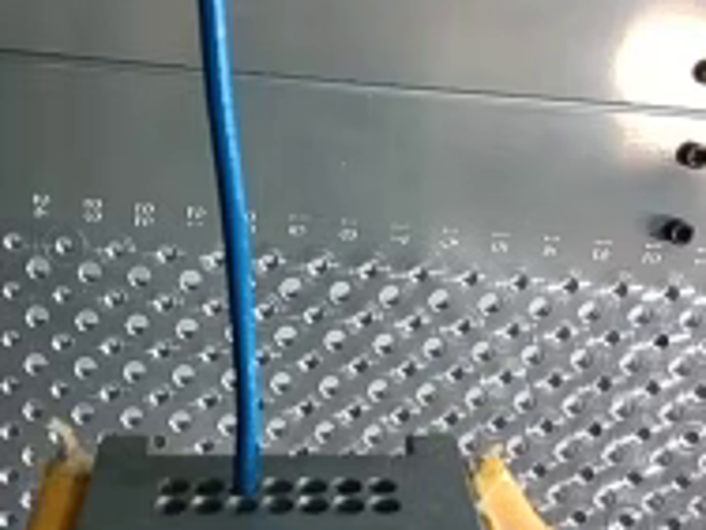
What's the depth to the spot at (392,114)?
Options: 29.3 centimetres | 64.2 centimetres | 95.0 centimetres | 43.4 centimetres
43.4 centimetres
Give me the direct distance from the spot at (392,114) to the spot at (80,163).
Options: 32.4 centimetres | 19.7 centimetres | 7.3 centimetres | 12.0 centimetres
12.0 centimetres
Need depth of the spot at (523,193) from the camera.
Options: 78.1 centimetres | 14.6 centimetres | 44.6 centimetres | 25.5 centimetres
44.6 centimetres
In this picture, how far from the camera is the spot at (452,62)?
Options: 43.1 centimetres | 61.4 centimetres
43.1 centimetres
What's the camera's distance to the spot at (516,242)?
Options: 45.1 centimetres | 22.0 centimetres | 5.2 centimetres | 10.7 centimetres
45.1 centimetres
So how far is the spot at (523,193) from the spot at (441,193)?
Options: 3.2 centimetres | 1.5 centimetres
3.2 centimetres
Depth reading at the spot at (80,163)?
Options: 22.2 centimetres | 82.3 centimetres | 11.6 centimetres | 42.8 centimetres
42.8 centimetres
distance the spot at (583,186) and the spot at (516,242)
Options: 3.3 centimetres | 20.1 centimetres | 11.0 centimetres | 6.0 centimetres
3.3 centimetres
